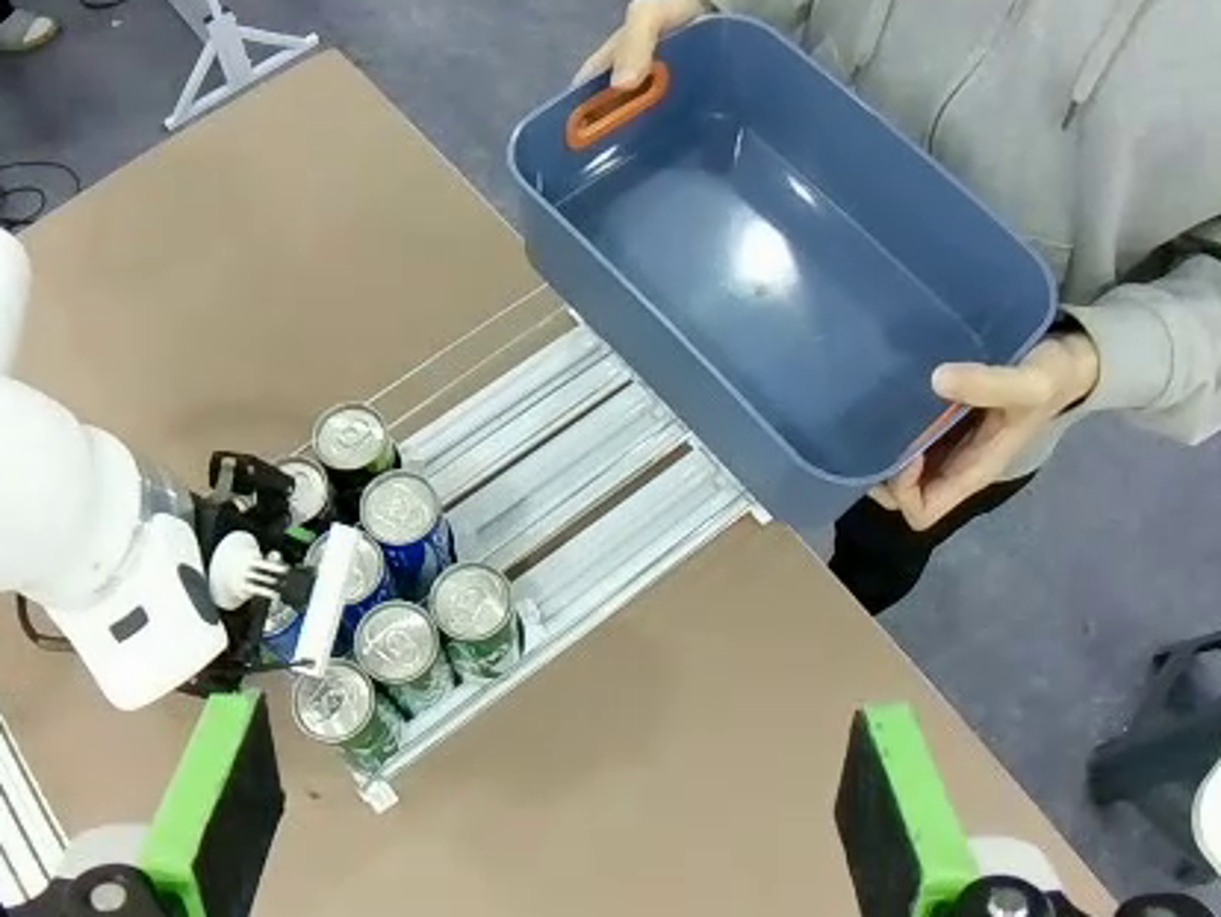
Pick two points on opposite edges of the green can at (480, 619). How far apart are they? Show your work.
Physical size ≈ 4.7 cm
Edges: (441, 633), (514, 609)
Apparent size = sqrt((514 - 441)^2 + (633 - 609)^2) = 77 px
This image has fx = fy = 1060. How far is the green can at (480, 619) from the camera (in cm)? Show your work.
Distance = focal length * physical size / apparent size = 1060 * 4.7 / 77 = 64.7 cm
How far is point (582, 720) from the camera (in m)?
0.748
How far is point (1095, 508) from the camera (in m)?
1.746
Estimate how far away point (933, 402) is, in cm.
61.1
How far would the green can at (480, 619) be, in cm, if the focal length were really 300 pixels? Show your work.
Distance = focal length * physical size / apparent size = 300 * 4.7 / 77 = 18.3 cm
